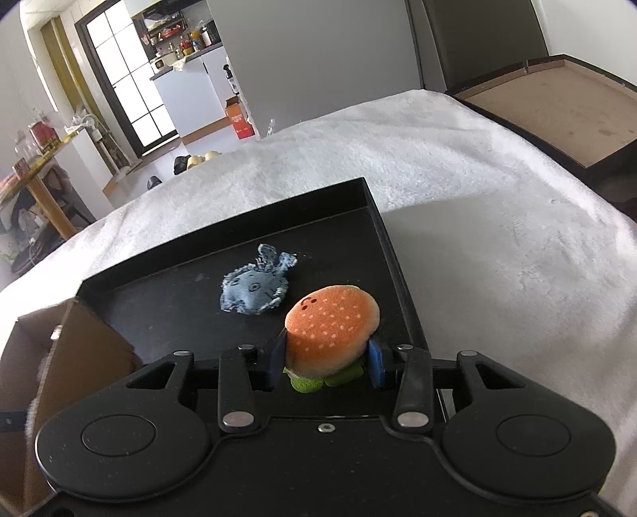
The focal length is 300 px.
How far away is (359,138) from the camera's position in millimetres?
401

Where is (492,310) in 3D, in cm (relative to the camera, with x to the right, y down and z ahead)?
(10.7, 3.2, 16.8)

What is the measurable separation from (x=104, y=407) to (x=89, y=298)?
14.56 inches

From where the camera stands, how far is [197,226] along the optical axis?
371mm

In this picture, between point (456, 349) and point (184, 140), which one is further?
point (184, 140)

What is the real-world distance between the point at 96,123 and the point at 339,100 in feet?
8.16

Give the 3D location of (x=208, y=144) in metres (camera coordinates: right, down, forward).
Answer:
(-0.905, -0.896, 2.011)

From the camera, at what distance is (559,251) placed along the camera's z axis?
17.9cm

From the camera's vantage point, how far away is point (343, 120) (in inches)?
18.20

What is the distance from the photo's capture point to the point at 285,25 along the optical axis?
98.3cm

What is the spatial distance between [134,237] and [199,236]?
235mm

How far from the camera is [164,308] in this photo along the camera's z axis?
262 mm

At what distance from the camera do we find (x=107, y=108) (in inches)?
81.23

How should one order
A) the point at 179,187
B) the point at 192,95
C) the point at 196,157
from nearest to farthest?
the point at 179,187, the point at 196,157, the point at 192,95

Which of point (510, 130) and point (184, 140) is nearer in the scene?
point (510, 130)

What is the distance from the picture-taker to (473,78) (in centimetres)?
47.3

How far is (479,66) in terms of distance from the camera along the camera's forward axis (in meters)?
0.47

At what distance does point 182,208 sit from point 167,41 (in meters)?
2.65

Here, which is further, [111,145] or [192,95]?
[111,145]

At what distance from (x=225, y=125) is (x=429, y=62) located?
1.73 metres

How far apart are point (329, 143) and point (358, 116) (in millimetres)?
98

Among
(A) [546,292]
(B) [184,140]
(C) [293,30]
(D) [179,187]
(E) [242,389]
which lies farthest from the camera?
(B) [184,140]

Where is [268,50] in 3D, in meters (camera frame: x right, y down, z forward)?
(-0.258, -0.938, 1.050)
